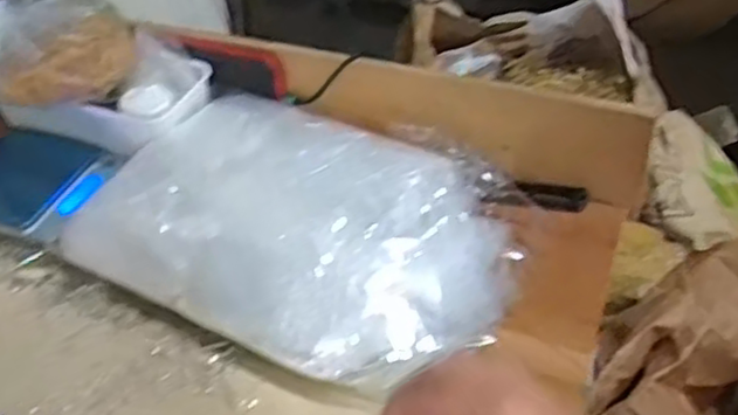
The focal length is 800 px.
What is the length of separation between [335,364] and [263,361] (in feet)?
0.173

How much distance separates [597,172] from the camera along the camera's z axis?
2.002ft

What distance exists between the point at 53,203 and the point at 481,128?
34.2 cm

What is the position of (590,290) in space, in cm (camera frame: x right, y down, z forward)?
(15.1, 5.6, 56.3)

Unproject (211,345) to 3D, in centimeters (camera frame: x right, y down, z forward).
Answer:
(-10.4, 9.0, 52.6)

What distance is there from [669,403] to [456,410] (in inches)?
9.59

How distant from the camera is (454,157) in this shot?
607mm

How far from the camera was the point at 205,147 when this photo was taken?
59.7cm

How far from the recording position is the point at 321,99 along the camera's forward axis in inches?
26.08

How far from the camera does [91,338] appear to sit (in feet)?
1.767

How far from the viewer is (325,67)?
0.647m

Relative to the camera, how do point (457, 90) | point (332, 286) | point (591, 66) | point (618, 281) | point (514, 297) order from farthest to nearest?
point (591, 66), point (618, 281), point (457, 90), point (514, 297), point (332, 286)

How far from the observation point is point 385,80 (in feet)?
2.116

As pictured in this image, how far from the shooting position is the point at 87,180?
0.637 metres

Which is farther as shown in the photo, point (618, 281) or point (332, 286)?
point (618, 281)

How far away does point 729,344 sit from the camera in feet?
1.880

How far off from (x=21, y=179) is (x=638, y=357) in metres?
0.515

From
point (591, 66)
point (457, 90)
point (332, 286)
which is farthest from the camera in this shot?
point (591, 66)

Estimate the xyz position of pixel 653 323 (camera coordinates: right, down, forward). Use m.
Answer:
(0.196, 0.080, 0.575)

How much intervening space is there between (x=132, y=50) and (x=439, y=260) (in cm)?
30.4

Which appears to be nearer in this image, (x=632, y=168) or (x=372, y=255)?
(x=372, y=255)

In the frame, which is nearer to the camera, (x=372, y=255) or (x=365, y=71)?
(x=372, y=255)

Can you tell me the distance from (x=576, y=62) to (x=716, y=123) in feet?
0.843
